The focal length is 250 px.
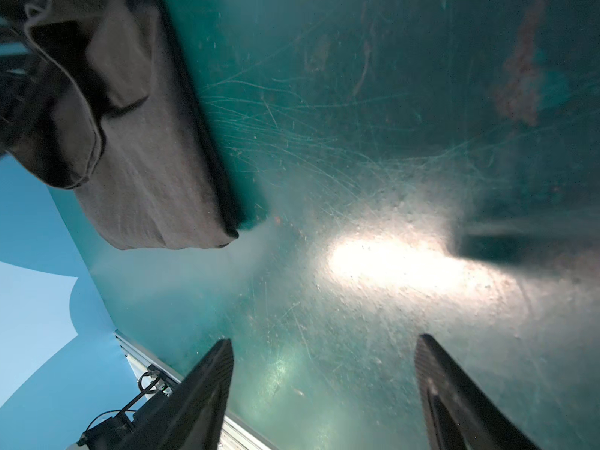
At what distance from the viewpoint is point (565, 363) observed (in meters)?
0.100

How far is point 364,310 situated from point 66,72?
0.260m

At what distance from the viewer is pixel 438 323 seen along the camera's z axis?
0.417 feet

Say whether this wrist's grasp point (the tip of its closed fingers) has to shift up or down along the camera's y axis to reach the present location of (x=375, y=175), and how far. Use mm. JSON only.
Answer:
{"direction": "up", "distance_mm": 68}

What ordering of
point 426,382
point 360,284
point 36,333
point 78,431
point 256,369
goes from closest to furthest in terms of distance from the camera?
point 426,382 → point 360,284 → point 256,369 → point 36,333 → point 78,431

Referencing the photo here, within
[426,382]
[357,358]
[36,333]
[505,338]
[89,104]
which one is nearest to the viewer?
[426,382]

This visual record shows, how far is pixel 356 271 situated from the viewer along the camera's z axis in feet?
0.481

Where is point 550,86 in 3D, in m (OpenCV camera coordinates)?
(0.079, -0.041, 0.073)

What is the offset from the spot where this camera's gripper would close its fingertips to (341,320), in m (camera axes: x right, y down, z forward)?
(0.024, 0.013, 0.072)

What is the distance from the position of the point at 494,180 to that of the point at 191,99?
0.176 metres

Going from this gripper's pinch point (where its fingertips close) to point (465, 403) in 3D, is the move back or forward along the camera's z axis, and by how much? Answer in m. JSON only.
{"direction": "back", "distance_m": 0.035}

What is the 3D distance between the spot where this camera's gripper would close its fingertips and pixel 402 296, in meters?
0.064

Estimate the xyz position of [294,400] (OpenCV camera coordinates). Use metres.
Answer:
(-0.004, 0.155, 0.247)

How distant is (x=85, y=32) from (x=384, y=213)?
0.243 metres

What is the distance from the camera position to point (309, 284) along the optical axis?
0.175 metres

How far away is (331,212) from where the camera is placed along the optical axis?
14.2 cm

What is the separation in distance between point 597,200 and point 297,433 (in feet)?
0.986

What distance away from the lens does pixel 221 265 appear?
236 mm

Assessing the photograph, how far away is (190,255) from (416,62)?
249mm

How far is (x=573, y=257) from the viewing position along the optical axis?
0.281 feet

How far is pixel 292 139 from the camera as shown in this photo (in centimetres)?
13.9

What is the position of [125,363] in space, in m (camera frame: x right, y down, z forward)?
(-0.465, 0.345, 0.720)

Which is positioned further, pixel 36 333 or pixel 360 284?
pixel 36 333

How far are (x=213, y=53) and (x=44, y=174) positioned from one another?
8.83 inches

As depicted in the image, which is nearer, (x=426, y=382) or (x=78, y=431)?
(x=426, y=382)

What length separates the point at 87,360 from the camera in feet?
2.178
